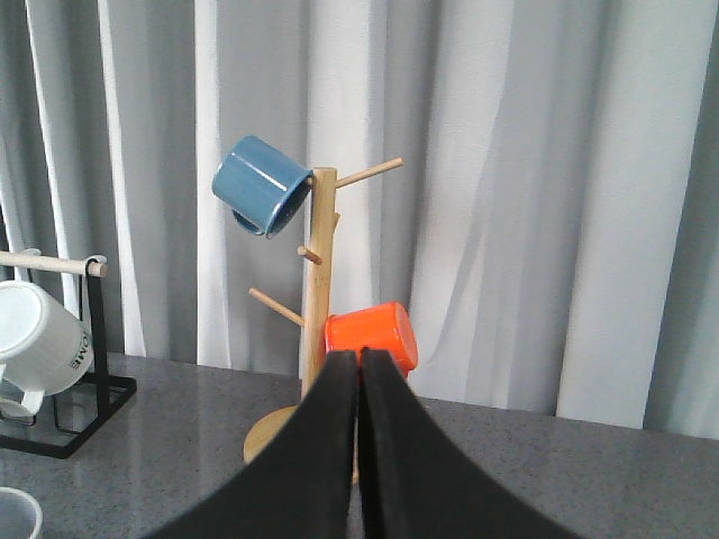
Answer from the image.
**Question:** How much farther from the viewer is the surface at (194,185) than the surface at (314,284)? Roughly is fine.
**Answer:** 0.18 metres.

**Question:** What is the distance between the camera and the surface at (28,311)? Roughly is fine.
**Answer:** 0.49 metres.

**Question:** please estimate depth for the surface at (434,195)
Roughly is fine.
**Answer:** 0.61 metres.

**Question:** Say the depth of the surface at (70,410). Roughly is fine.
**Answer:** 0.60 metres.

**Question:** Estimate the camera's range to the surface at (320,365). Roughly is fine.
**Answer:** 0.54 metres.

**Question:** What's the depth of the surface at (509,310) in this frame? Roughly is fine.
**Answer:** 0.63 metres.

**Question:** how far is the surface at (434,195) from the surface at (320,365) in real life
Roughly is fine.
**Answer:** 0.22 metres.

